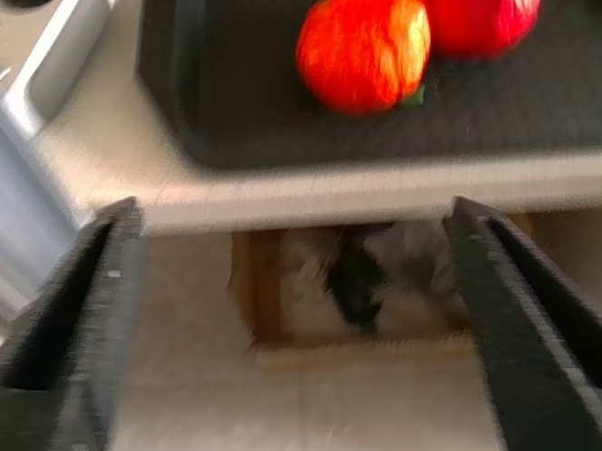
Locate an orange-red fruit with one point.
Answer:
(362, 46)

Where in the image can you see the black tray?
(229, 112)

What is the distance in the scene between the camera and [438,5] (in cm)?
35.0

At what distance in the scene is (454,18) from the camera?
1.145 feet

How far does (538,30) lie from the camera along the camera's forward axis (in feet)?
1.349

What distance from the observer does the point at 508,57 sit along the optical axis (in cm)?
40.1

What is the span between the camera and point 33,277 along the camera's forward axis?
291mm

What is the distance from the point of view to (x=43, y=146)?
39.1cm
